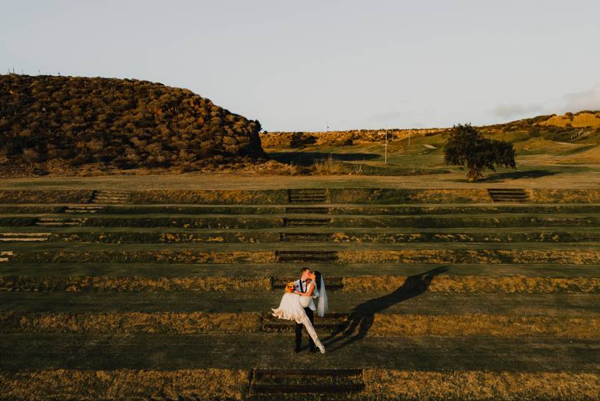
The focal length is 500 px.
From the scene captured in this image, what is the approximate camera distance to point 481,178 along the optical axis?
4004 cm

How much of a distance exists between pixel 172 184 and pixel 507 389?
97.4 feet

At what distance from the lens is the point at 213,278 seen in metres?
17.5

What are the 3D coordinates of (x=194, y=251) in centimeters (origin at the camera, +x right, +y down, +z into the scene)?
(-433, 211, 2036)

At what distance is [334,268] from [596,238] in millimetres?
12614

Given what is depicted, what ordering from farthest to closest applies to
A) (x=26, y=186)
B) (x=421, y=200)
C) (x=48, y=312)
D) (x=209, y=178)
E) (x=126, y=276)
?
(x=209, y=178)
(x=26, y=186)
(x=421, y=200)
(x=126, y=276)
(x=48, y=312)

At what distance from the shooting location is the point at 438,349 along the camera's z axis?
12365mm

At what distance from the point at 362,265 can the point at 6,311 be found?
12.1m

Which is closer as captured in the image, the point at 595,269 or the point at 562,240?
the point at 595,269

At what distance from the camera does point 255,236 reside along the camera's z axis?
75.4ft

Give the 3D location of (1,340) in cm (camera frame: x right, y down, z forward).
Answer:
(-789, 370, 1303)

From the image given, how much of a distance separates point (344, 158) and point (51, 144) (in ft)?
123

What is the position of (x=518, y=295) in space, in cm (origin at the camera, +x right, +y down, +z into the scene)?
(718, 311, 1622)

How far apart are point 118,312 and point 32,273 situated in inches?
223

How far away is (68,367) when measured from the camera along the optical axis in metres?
11.4

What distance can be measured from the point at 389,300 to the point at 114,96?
68168 mm

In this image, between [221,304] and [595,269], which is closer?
[221,304]

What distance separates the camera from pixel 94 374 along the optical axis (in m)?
11.0

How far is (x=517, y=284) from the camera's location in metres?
16.8

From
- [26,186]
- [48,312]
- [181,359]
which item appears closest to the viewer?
[181,359]

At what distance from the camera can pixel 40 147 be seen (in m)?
56.4

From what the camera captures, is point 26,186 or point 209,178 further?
point 209,178

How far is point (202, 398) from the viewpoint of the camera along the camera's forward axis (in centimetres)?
1010
